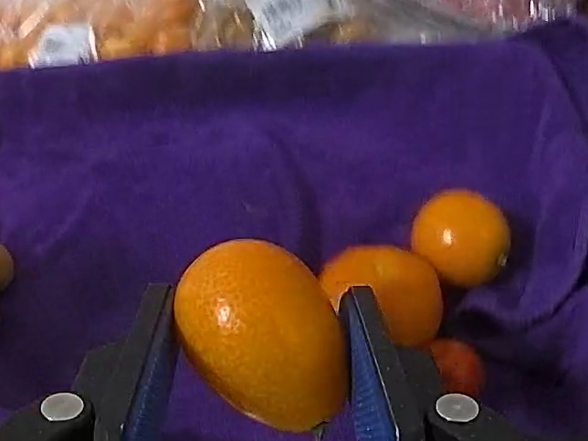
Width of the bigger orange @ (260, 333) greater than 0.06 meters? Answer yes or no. no
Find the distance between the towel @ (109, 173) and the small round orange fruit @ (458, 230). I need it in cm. 17.6 centimeters
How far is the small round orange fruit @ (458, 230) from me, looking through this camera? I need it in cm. 17.5 centimeters
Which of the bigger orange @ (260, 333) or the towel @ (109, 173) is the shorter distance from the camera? the bigger orange
